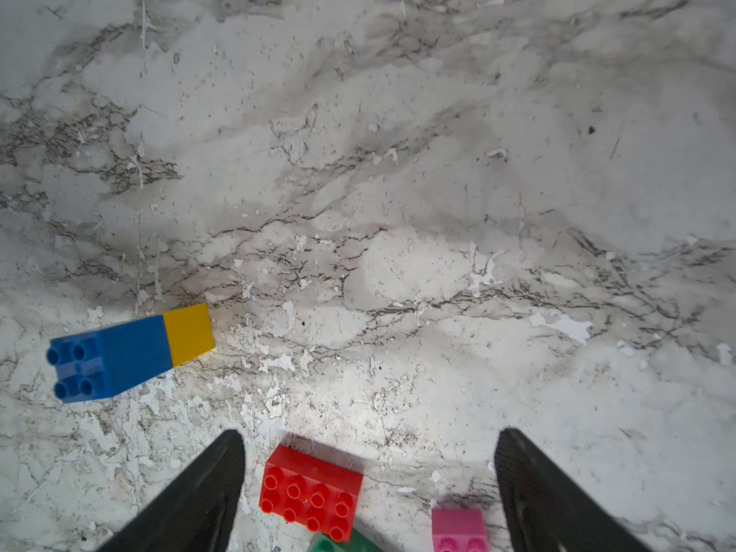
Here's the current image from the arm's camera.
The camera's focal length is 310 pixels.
the lego @ [309, 489] depth	7.9 in
camera depth of the yellow brick	8.1 in
the lego @ [309, 489] end-to-end length	2.5 in
estimated 3D distance, the yellow brick @ [189, 326] to the lego @ [309, 489]	5.0 in
